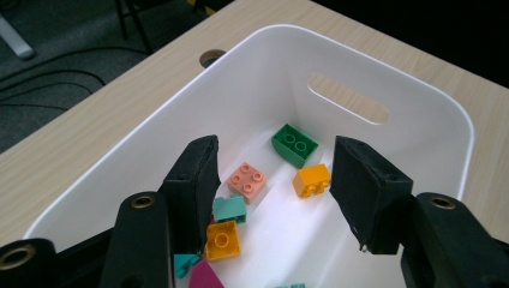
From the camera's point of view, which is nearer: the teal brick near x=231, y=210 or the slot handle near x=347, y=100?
The teal brick.
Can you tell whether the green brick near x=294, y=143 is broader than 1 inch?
Yes.
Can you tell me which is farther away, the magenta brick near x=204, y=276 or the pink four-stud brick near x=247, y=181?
The pink four-stud brick lies farther out.
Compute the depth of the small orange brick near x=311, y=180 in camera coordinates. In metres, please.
Approximately 0.272 metres.
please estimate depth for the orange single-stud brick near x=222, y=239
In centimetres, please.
Close to 24.8 centimetres.
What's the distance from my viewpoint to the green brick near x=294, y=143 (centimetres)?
31.1 centimetres.
